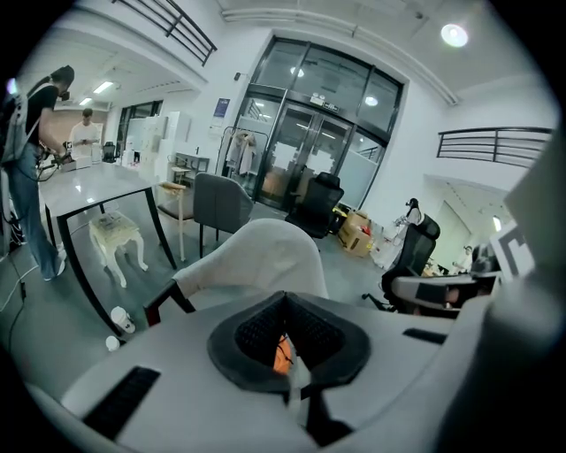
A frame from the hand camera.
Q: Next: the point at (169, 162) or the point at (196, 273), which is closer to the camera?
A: Going with the point at (196, 273).
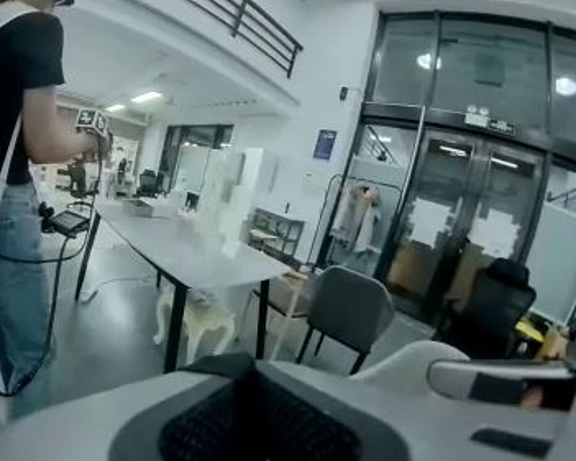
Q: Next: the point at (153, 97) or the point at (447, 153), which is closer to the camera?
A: Going with the point at (447, 153).
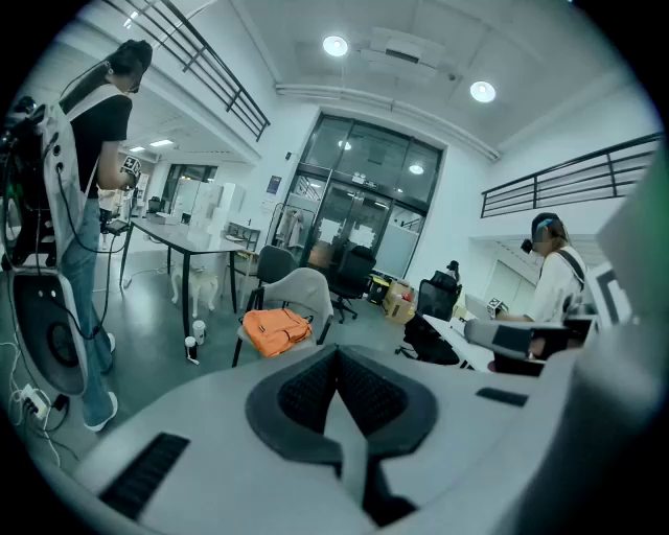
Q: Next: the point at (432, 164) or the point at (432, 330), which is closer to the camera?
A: Going with the point at (432, 330).
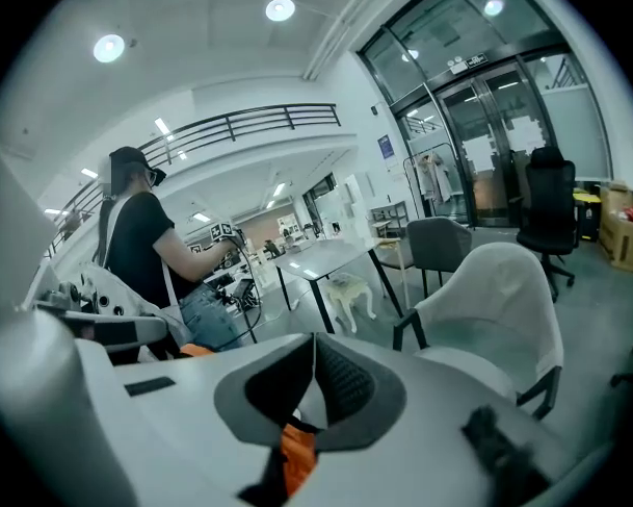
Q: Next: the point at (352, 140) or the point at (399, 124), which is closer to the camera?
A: Going with the point at (399, 124).
